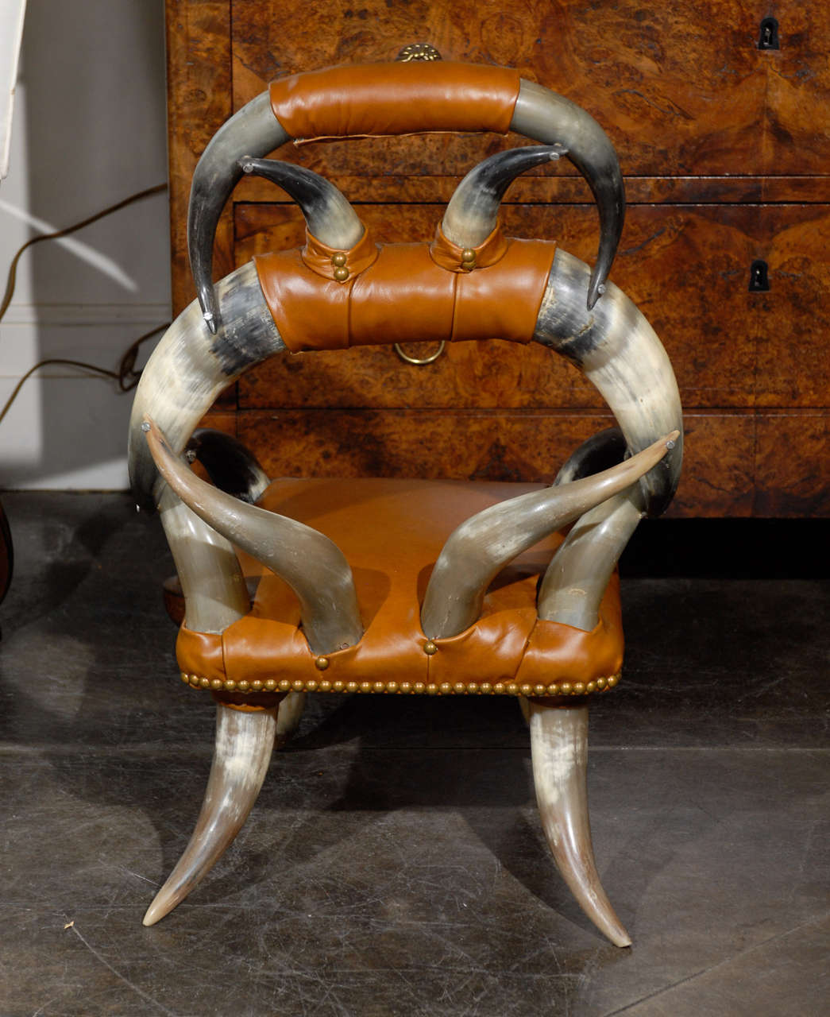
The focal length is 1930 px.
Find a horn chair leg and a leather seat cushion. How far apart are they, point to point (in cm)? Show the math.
Horn chair leg: pixel (569, 807), depth ≈ 182.7 cm
Leather seat cushion: pixel (394, 601), depth ≈ 177.2 cm
Difference in the image plane ≈ 25.8 cm
Depth difference = 182.7 − 177.2 = 5.5 cm
Total distance = √(difference in the image plane² + depth difference²) = √(25.8² + 5.5²) = 26.4 cm
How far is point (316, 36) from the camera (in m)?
2.371
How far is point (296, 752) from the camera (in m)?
2.231
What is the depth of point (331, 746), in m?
2.248
